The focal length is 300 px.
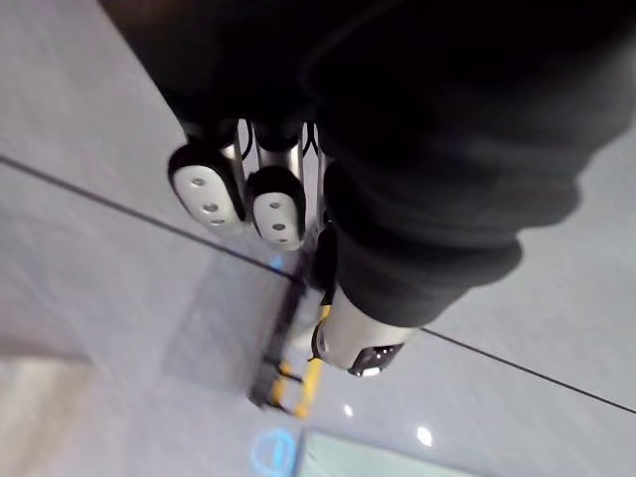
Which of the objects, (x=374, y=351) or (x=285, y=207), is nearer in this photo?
(x=285, y=207)

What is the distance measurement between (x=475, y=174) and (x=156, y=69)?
0.316 ft

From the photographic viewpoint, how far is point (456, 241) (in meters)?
0.120

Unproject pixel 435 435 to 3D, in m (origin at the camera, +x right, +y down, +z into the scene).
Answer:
(0.177, 0.301, 0.495)

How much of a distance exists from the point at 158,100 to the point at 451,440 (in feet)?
2.326

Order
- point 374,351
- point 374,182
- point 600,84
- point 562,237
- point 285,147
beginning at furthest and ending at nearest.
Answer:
point 562,237, point 374,351, point 285,147, point 374,182, point 600,84

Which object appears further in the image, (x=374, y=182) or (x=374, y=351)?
(x=374, y=351)

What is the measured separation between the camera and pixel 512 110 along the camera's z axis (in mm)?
75

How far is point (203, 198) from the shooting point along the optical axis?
0.121m

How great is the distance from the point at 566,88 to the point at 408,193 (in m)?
0.047

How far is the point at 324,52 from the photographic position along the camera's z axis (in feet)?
0.282

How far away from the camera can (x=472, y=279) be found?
13.4 centimetres

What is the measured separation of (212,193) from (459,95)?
0.091 m

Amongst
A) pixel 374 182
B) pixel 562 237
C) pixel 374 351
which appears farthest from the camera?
pixel 562 237

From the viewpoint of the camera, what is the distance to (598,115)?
70mm

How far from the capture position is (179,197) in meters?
0.119

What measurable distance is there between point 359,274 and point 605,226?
784 millimetres

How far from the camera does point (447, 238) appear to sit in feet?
0.391

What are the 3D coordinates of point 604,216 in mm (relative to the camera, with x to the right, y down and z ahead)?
(618, -76, 674)

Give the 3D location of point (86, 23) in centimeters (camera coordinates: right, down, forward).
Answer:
(-35.5, -33.6, 44.4)

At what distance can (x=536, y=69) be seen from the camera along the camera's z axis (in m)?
0.067

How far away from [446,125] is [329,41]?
40 millimetres

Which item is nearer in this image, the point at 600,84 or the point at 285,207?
the point at 600,84
